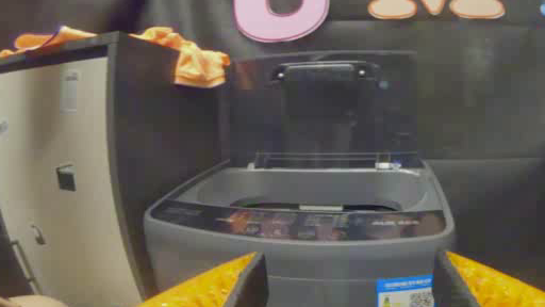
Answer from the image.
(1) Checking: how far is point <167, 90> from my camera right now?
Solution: ~19.7 in
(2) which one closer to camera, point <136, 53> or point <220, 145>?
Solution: point <136, 53>
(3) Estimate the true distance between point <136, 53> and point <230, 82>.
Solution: ~10.4 in
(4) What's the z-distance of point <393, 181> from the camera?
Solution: ~19.5 in
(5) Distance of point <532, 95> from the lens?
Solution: ~25.2 in
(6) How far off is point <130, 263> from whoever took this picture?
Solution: ~17.1 in
